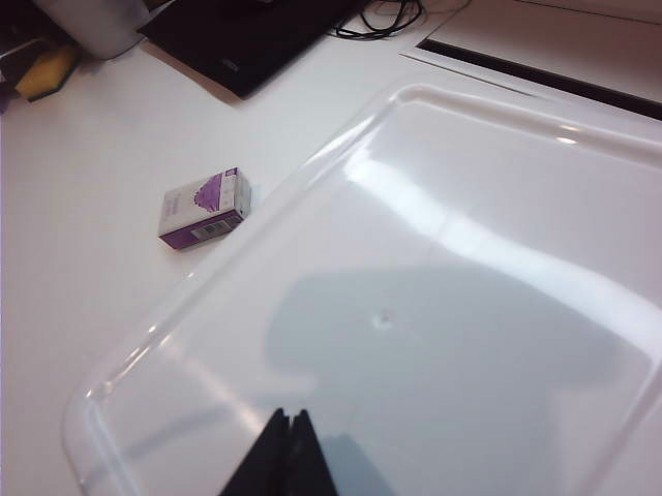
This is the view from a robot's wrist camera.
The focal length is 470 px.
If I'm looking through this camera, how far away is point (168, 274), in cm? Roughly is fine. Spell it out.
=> forty-one centimetres
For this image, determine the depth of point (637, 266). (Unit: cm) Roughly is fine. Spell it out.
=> twenty-six centimetres
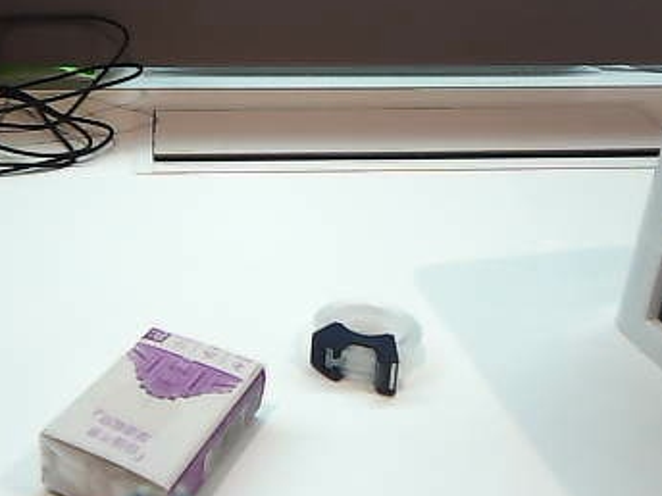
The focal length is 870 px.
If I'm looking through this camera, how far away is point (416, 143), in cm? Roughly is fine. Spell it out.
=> sixty-two centimetres
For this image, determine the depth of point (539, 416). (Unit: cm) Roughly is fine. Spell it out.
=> thirty-eight centimetres
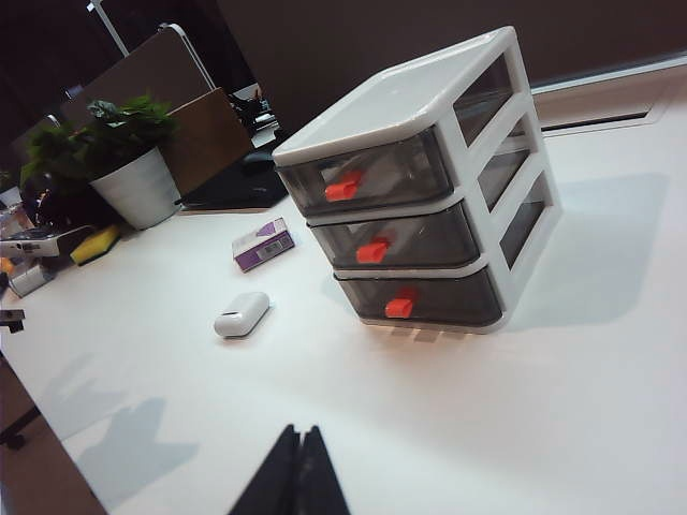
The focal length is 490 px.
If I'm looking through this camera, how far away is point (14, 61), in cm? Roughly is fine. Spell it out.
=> three hundred fifty-five centimetres
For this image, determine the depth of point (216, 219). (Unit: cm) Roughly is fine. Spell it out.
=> eighty-five centimetres
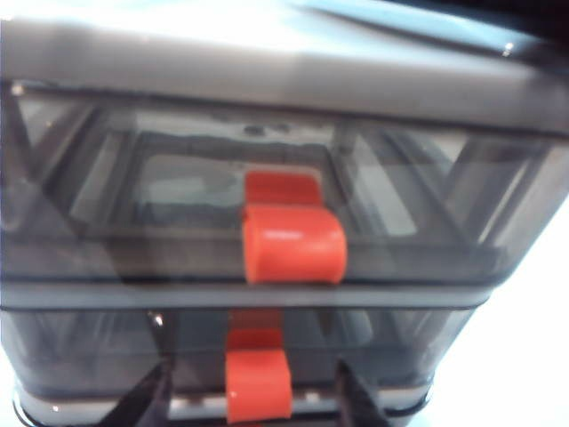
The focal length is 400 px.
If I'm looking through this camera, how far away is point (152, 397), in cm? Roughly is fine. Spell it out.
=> eight centimetres
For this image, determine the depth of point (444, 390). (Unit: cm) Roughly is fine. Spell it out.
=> twenty centimetres
